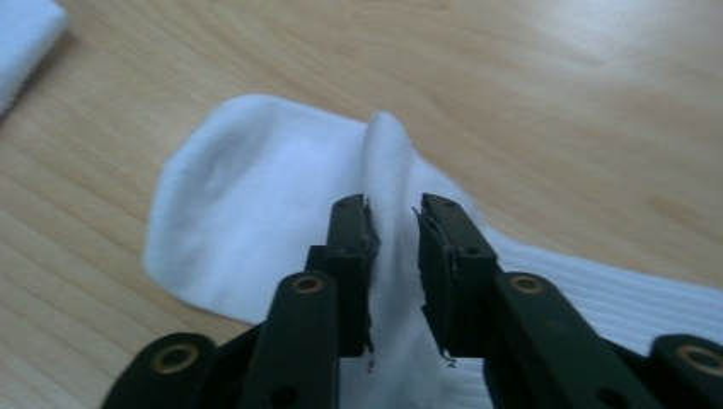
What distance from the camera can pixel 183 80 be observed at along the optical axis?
161mm

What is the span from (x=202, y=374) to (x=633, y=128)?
0.567ft

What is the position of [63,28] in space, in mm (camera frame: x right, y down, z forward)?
(-130, -77, 162)

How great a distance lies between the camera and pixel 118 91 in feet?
0.526

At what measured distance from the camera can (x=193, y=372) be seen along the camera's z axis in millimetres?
53

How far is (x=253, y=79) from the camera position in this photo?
0.161 m

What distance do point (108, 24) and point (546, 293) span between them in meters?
0.212

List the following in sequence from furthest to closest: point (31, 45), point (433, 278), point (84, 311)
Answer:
1. point (31, 45)
2. point (84, 311)
3. point (433, 278)

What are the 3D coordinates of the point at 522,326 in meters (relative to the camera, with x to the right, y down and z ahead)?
(0.026, 0.019, 0.058)

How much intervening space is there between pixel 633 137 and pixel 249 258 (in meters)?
0.157

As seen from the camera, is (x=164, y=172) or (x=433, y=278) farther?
(x=164, y=172)

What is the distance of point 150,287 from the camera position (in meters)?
0.131

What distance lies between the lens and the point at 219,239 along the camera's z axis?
0.136m

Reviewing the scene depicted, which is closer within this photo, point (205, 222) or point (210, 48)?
point (205, 222)

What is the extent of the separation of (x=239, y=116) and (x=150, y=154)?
1.56 inches

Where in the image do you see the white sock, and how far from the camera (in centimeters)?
[256, 205], 14.0 centimeters

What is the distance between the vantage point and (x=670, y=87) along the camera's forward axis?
0.508 ft

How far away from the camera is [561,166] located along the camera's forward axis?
5.66 inches
